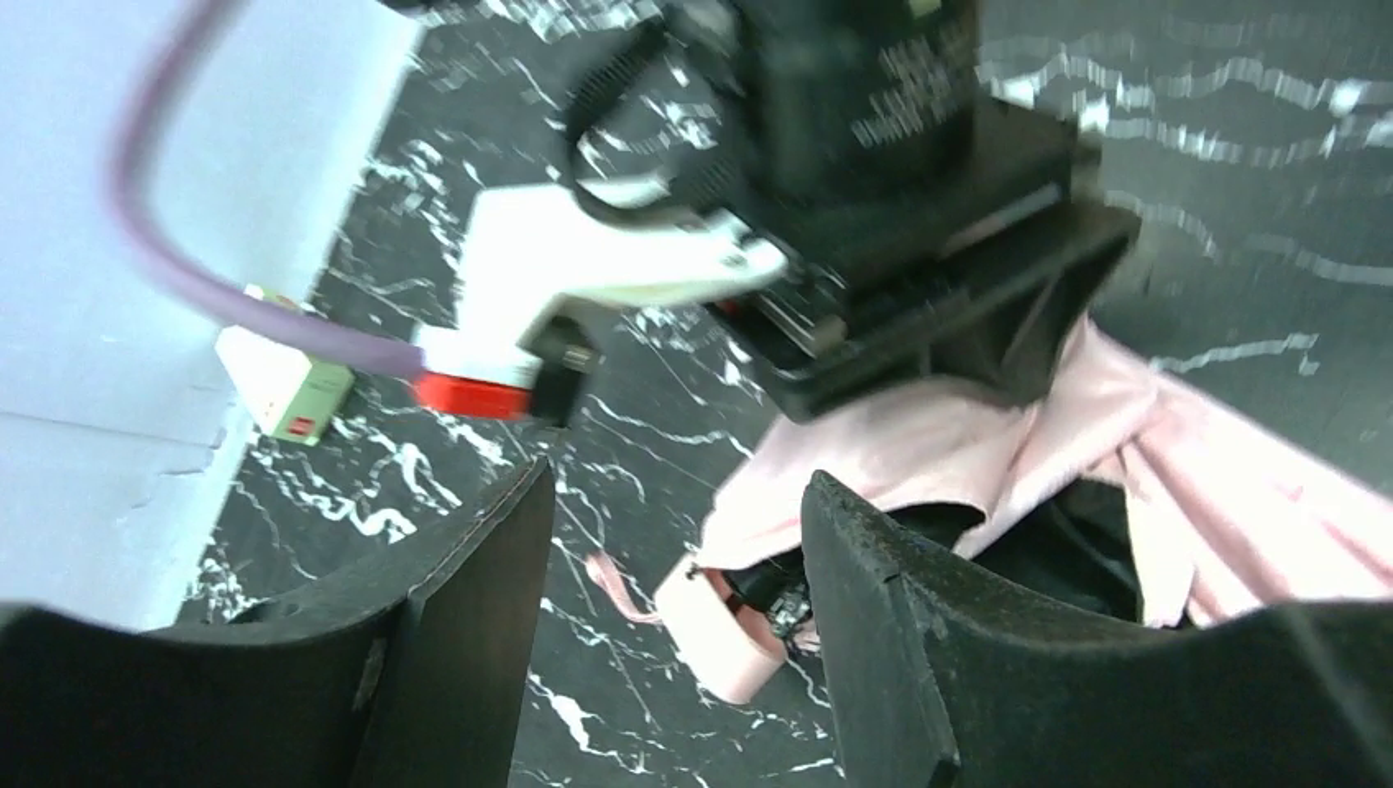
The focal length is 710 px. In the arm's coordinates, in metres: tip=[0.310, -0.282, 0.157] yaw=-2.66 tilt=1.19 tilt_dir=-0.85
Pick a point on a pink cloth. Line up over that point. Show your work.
Pink cloth: at (1260, 529)
Going straight down, the gripper lands at: (874, 526)
Error right in the picture ≈ 0.116 m
Error up in the picture ≈ -0.007 m
Picture right, in the arm's axes = (cos(yaw), sin(yaw)) = (cos(-2.66), sin(-2.66)) = (-0.886, -0.463)
Picture up, in the arm's axes = (-sin(yaw), cos(yaw)) = (0.463, -0.886)
Move = error right · picture right + error up · picture up = 0.116 · (-0.886, -0.463) + (-0.007) · (0.463, -0.886) = (-0.106, -0.048) m
New position = tip + move = (0.310, -0.282) + (-0.106, -0.048) = (0.204, -0.330) m
Length of the move = √((-0.106)² + (-0.048)²) = 0.116 m
Lined up before moving (within 0.02 m)? 0.116 ≥ 0.02, so no
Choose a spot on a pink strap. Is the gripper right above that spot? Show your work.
Pink strap: at (602, 570)
Going straight down, the gripper lands at: (874, 526)
Error right in the picture ≈ -0.131 m
Error up in the picture ≈ -0.015 m
Picture right, in the arm's axes = (cos(yaw), sin(yaw)) = (cos(-2.66), sin(-2.66)) = (-0.886, -0.463)
Picture up, in the arm's axes = (-sin(yaw), cos(yaw)) = (0.463, -0.886)
Move = error right · picture right + error up · picture up = -0.131 · (-0.886, -0.463) + (-0.015) · (0.463, -0.886) = (0.109, 0.074) m
New position = tip + move = (0.310, -0.282) + (0.109, 0.074) = (0.419, -0.208) m
Length of the move = √(0.109² + 0.074²) = 0.132 m
Lined up (within 0.02 m)? 0.132 ≥ 0.02, so no
